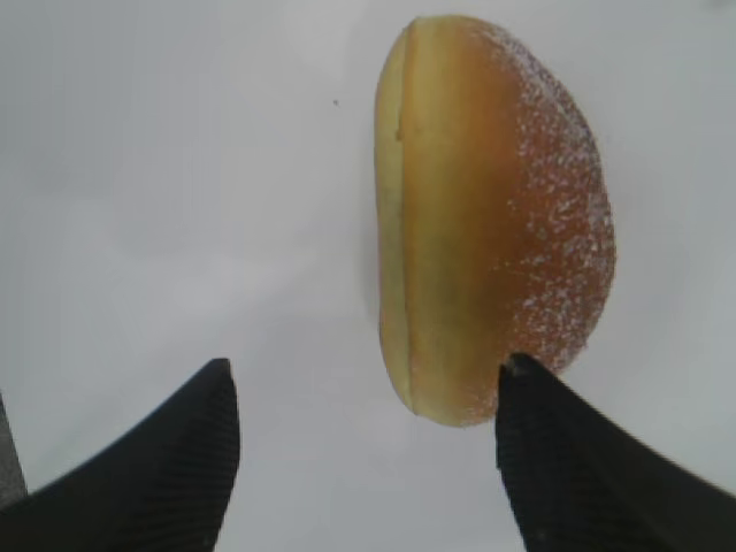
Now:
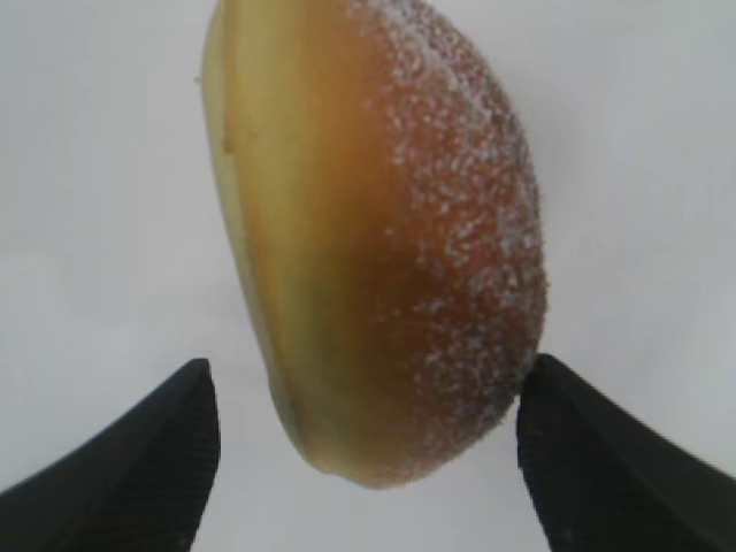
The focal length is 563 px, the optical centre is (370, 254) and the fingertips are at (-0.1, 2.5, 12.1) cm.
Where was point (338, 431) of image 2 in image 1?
[443, 365]
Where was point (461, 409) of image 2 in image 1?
[544, 349]
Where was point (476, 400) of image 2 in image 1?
[556, 342]
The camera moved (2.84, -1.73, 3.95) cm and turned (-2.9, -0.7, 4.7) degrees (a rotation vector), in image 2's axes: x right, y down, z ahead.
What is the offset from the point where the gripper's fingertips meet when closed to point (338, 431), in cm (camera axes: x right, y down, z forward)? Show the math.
In image 1: (443, 365)
Lens distortion: small
Without the rotation = (443, 365) rotated by (2.9, 0.7, -4.7) degrees = (457, 329)
Disparity in x = 457 − 338 = 119 px
Pixels from centre = 457 − 370 = 87 px
Depth = (focal length × move right − pixels from centre × move ahead) ÷ disparity = (563 × 2.84 − 87 × 3.95) ÷ 119 = (1598.92 − 343.65) ÷ 119 = 1255.27 ÷ 119 = 10.5 cm
Right of the camera = (x − centre x) × depth ÷ focal length = (338 − 370) × 10.5 ÷ 563 = -0.6 cm
Down from the camera = (y − centre y) × depth ÷ focal length = (431 − 254) × 10.5 ÷ 563 = 3.3 cm
From the fingertips = (right, down, depth) − fingertips = (-0.6, 3.3, 10.5) − (-0.1, 2.5, 12.1) = (-0.5, 0.8, -1.6) cm
Is that point where the fingertips would close? yes
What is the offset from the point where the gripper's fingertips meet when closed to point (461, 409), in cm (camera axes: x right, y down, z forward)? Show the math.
In image 1: (544, 349)
Lens distortion: small
Without the rotation = (544, 349) rotated by (2.9, 0.7, -4.7) degrees = (556, 305)
Disparity in y = 305 − 409 = -104 px
Pixels from centre = 305 − 254 = 51 px
Depth = (focal length × move down − pixels from centre × move ahead) ÷ disparity = (563 × (-1.73) − 51 × 3.95) ÷ (-104) = (-973.99 − 201.45) ÷ (-104) = -1175.44 ÷ (-104) = 11.3 cm
Right of the camera = (x − centre x) × depth ÷ focal length = (461 − 370) × 11.3 ÷ 563 = 1.8 cm
Down from the camera = (y − centre y) × depth ÷ focal length = (409 − 254) × 11.3 ÷ 563 = 3.1 cm
From the fingertips = (right, down, depth) − fingertips = (1.8, 3.1, 11.3) − (-0.1, 2.5, 12.1) = (1.9, 0.6, -0.8) cm
Is that point where the fingertips would close? yes
